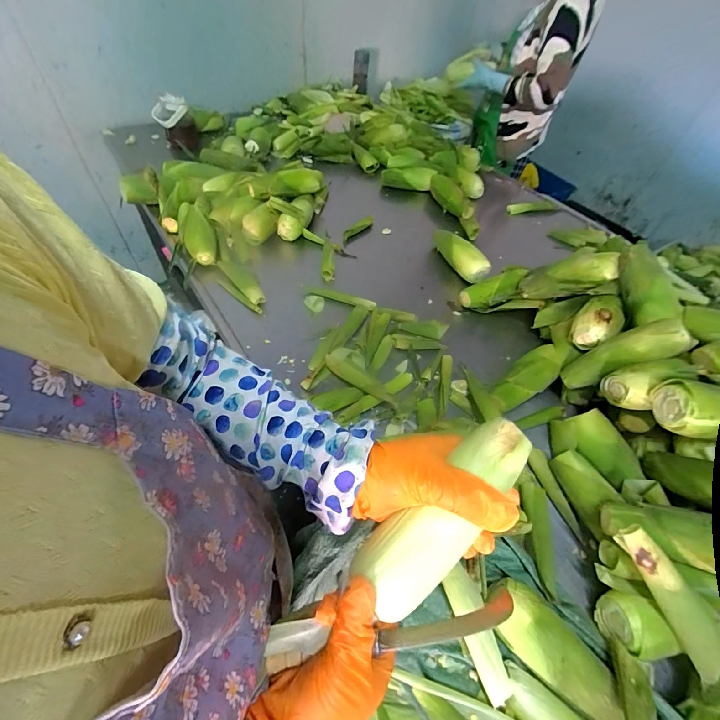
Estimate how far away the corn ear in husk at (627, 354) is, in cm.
61.9
